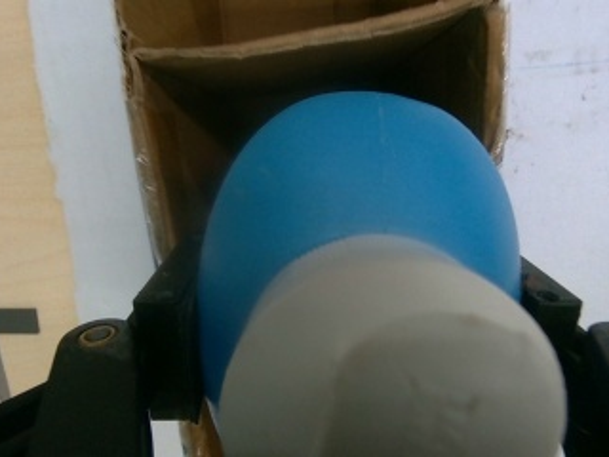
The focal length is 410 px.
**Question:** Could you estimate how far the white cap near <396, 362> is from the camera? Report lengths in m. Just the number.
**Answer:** 0.05

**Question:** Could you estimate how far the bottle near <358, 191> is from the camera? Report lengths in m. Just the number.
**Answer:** 0.07

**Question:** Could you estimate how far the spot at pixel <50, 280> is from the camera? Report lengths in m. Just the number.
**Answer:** 0.31

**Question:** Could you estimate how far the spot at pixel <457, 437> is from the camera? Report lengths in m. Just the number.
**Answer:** 0.05

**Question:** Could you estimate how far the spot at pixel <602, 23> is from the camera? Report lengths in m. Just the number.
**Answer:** 0.26

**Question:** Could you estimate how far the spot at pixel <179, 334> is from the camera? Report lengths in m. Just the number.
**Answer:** 0.07

